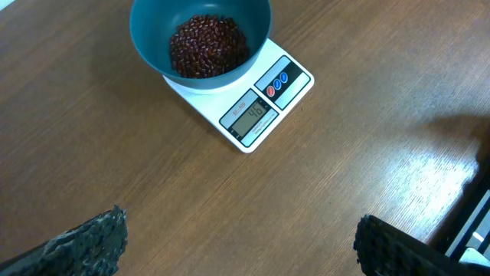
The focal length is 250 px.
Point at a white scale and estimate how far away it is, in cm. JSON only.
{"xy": [246, 106], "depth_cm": 35.0}
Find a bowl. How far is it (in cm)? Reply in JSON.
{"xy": [157, 14], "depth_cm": 33.1}
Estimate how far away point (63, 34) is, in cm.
41.1
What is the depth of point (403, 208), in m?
0.33
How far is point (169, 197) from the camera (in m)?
0.34
